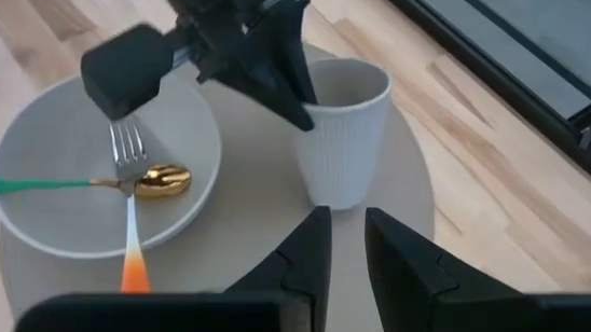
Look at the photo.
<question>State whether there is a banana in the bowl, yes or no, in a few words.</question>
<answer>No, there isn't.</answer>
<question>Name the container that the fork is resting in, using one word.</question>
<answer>Bowl</answer>
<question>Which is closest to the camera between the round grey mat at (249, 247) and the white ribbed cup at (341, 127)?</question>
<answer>The white ribbed cup.</answer>
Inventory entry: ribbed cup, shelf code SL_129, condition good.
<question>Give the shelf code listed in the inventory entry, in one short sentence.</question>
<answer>The shelf code is SL_129.</answer>
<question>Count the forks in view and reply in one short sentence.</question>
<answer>There is one fork.</answer>
